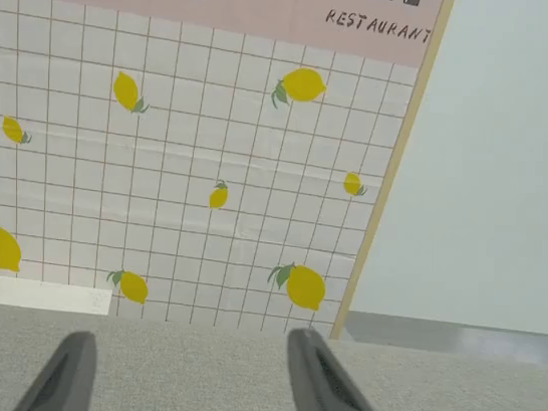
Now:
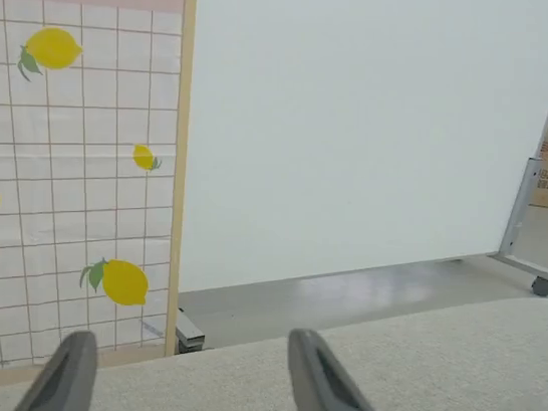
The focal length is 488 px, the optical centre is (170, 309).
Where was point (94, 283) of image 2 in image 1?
[280, 282]
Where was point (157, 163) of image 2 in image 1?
[362, 190]
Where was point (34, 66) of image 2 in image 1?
[284, 97]
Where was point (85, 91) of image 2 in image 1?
[319, 123]
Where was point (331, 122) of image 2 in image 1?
[541, 181]
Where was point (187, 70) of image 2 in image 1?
[411, 117]
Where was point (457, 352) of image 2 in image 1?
out of view
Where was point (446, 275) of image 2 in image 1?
out of view
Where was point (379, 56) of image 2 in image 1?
out of view
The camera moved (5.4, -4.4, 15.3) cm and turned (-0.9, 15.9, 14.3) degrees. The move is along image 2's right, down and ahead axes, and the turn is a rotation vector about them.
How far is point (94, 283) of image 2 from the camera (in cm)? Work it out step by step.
Match in image 1: (280, 282)
Lens distortion: small
Corrected for the turn = (280, 282) rotated by (0.9, -15.9, -14.3) degrees = (133, 266)
Shift in x = 133 - 94 = 39 px
Pixels from centre = 133 - 170 = -37 px
Depth = (focal length * move right - pixels from centre * move ahead) / shift = (488 * 5.4 - (-37) * 15.3) / 39 = (2635.2 - (-566.1)) / 39 = 3201.3 / 39 = 82.1 cm
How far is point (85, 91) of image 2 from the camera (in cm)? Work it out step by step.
Match in image 1: (319, 123)
Lens distortion: small
Corrected for the turn = (319, 123) rotated by (0.9, -15.9, -14.3) degrees = (132, 106)
Shift in x = 132 - 85 = 47 px
Pixels from centre = 132 - 170 = -38 px
Depth = (focal length * move right - pixels from centre * move ahead) / shift = (488 * 5.4 - (-38) * 15.3) / 47 = (2635.2 - (-581.4)) / 47 = 3216.6 / 47 = 68.4 cm
